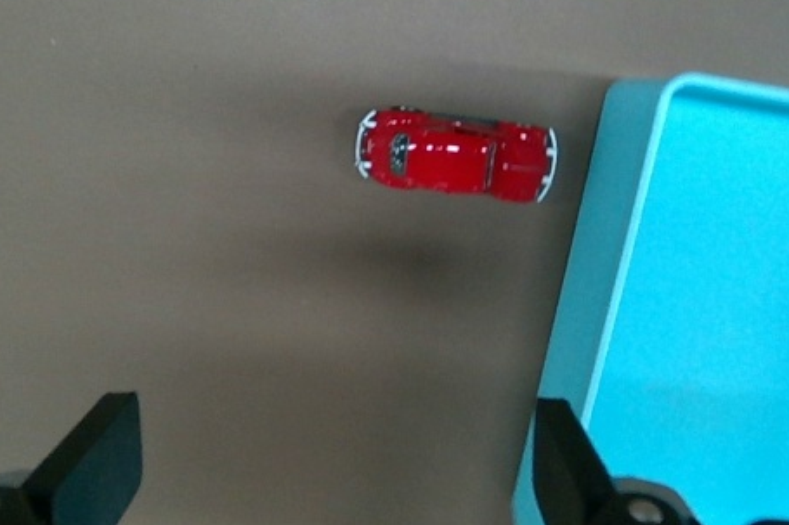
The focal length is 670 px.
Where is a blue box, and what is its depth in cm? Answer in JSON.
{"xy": [743, 357], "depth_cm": 43.5}
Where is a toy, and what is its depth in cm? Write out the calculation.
Pixel: (408, 149)
Edge pixels: (355, 142), (555, 165)
Apparent span = √((555 - 355)² + (165 - 142)²) = 201 px
True span ≈ 11.7 cm
Depth = focal length × true span / apparent span = 670 × 11.7 / 201 = 39.0 cm
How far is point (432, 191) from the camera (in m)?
0.414
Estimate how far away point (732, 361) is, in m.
0.435
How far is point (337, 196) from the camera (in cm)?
41.4
